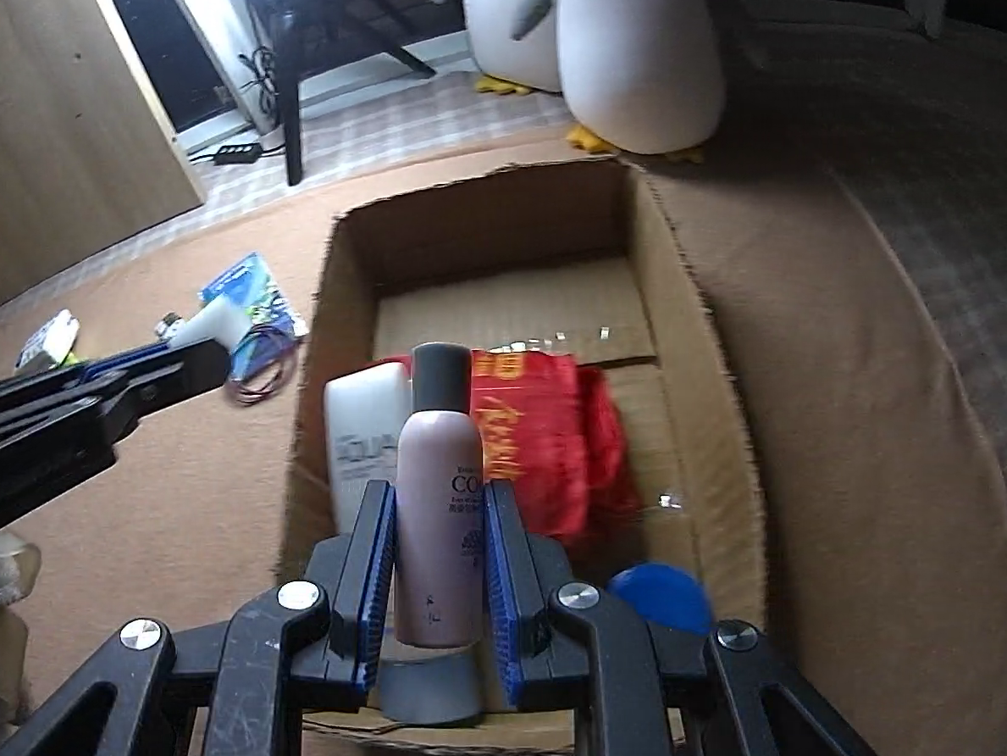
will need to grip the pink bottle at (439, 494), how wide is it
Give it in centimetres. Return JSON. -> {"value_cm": 1.9}
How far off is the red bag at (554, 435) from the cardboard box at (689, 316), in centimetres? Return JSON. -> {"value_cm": 7.8}
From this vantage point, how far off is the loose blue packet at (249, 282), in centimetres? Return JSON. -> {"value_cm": 37.4}
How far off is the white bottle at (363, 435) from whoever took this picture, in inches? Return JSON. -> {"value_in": 7.9}
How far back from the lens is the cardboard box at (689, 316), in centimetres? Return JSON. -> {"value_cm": 20.5}
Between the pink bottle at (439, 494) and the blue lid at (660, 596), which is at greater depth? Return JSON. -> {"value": "blue lid"}
